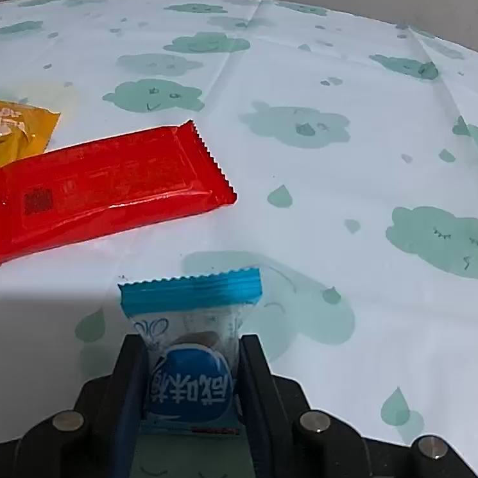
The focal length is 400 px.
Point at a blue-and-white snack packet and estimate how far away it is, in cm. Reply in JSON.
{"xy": [188, 321], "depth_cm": 11.2}
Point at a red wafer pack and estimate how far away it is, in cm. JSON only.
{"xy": [113, 185], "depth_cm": 16.6}
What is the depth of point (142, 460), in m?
0.107
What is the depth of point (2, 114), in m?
0.198
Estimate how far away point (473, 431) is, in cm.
10.2
